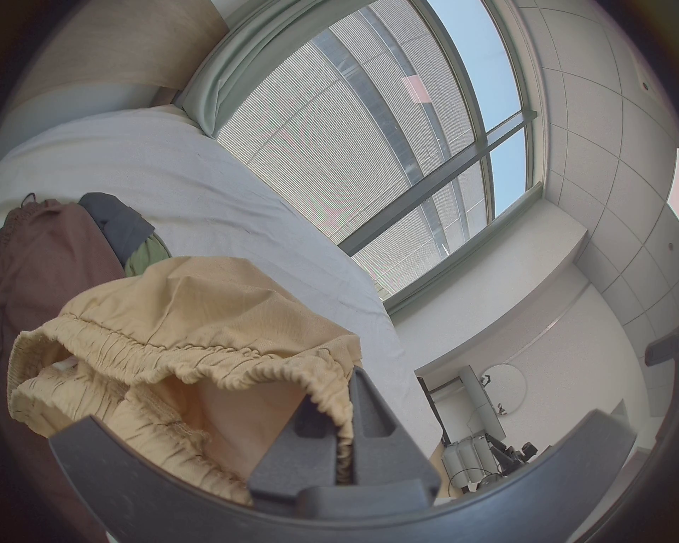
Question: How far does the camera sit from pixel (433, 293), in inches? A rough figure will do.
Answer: It's about 78 in away.

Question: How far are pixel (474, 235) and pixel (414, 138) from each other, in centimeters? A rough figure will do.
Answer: Best guess: 147 cm.

